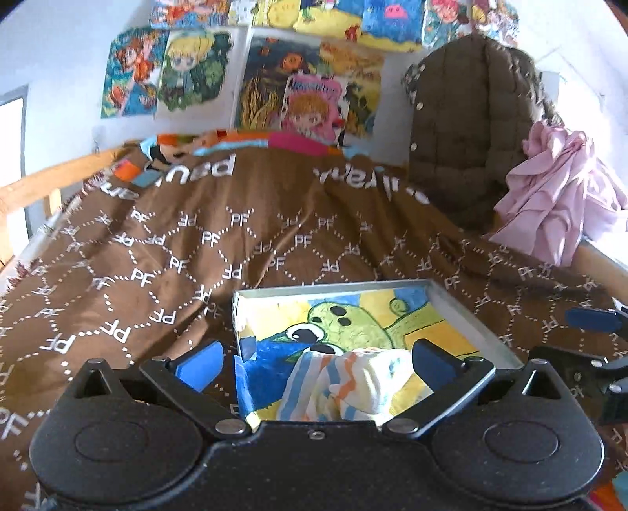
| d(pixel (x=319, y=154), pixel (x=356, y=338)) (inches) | 18.6 |
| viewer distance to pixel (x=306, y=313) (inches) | 16.7 |
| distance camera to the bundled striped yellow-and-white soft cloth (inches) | 10.1 |
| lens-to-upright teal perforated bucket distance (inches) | upright teal perforated bucket not visible |
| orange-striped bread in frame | no |
